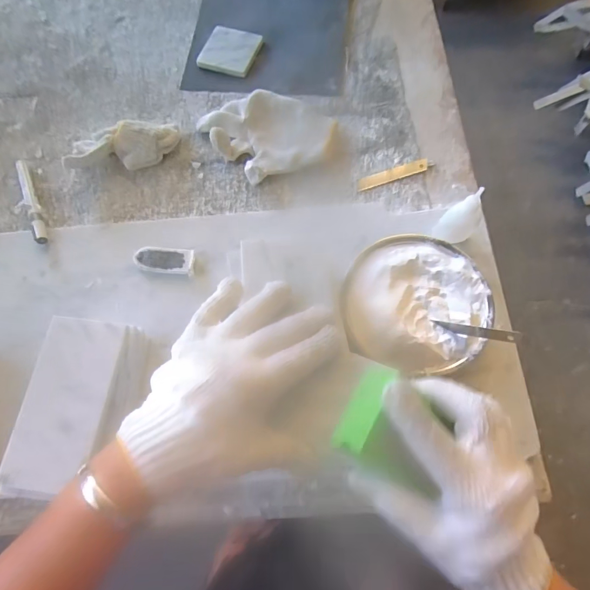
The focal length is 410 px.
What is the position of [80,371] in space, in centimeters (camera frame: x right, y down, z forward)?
(-19.9, 7.2, 38.1)

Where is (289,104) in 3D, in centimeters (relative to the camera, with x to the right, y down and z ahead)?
(-0.8, -25.7, 55.3)

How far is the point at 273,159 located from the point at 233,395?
1.177ft

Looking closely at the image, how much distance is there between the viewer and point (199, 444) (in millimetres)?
255

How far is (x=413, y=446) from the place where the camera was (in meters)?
0.247

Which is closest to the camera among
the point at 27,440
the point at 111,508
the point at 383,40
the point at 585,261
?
the point at 111,508

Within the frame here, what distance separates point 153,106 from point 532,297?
1.270 meters

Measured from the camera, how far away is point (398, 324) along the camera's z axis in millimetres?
395

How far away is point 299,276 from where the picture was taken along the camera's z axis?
354 mm

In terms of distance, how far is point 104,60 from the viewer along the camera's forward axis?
61.7 centimetres

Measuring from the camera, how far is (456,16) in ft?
5.220

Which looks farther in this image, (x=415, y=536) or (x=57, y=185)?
(x=57, y=185)

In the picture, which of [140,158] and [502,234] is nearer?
[140,158]

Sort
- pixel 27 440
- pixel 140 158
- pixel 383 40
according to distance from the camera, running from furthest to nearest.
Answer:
1. pixel 383 40
2. pixel 140 158
3. pixel 27 440

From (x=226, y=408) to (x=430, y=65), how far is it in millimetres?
563

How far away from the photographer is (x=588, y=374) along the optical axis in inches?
49.03

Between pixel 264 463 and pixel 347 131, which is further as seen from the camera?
pixel 347 131

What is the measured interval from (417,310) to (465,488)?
192 millimetres

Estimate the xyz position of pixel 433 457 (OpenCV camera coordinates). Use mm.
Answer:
(83, 97, 246)

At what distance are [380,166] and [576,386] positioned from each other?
114.1cm

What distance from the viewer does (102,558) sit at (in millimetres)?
259

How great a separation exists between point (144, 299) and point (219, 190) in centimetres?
16.9

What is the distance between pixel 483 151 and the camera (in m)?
1.338
